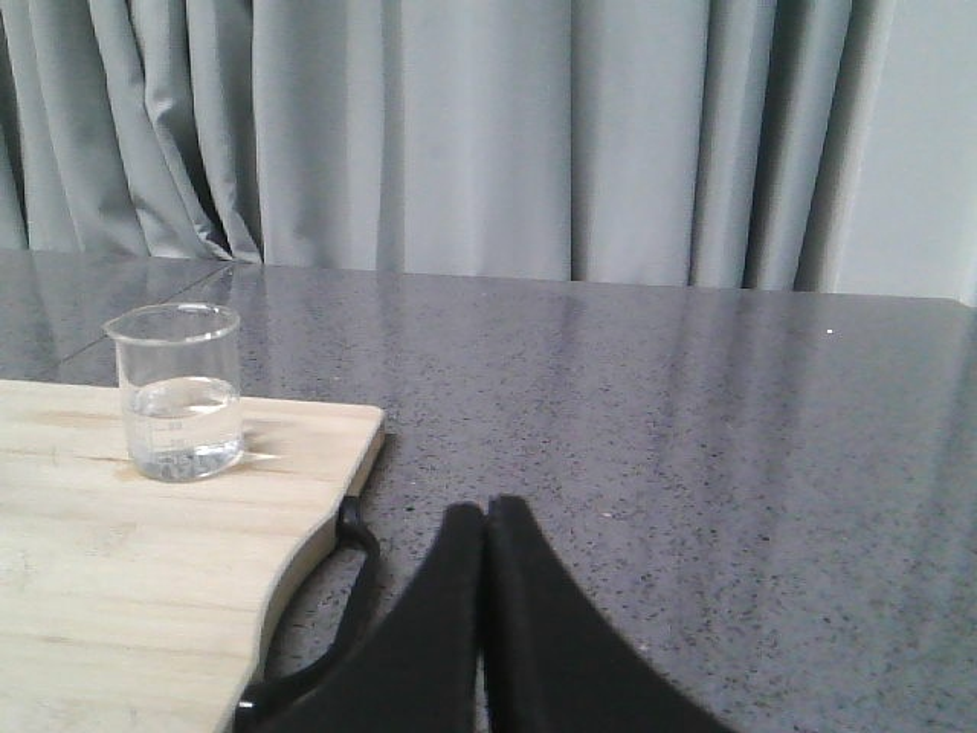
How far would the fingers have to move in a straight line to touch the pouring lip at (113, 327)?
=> about 23.4 cm
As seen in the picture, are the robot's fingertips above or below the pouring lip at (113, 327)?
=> below
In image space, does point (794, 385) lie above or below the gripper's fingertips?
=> above
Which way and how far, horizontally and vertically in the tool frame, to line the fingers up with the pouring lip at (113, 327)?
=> left 14.6 cm; down 2.4 cm
